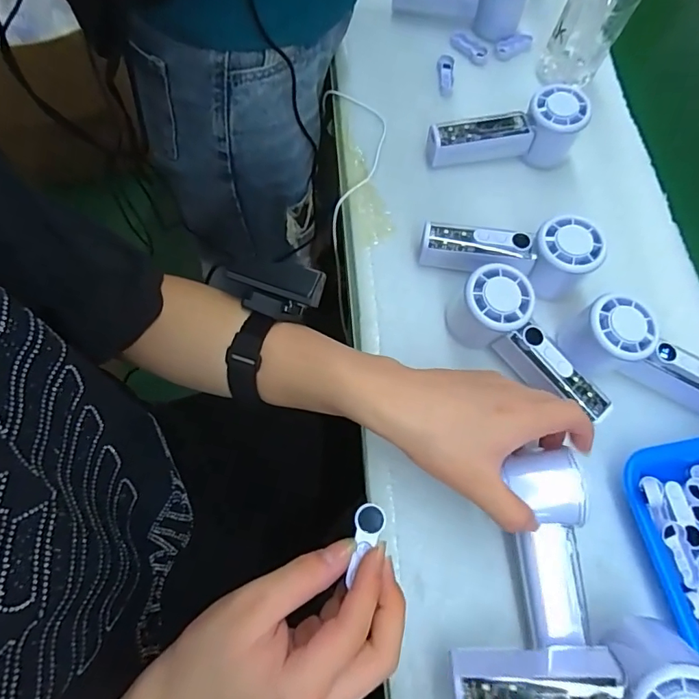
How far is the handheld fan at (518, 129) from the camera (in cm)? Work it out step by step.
Edges: (428, 165), (590, 110)
Real size ≈ 17.4 cm
Size in the image = sqrt((590 - 428)^2 + (165 - 110)^2) = 171 px
Focal length ≈ 480 px
Distance from the camera = focal length * real size / size in the image = 480 * 17.4 / 171 = 48.8 cm
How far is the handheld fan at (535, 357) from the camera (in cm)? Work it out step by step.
Edges: (447, 306), (611, 406)
Real size ≈ 16.0 cm
Size in the image = sqrt((611 - 447)^2 + (406 - 306)^2) = 192 px
Distance from the camera = focal length * real size / size in the image = 480 * 16.0 / 192 = 40.0 cm
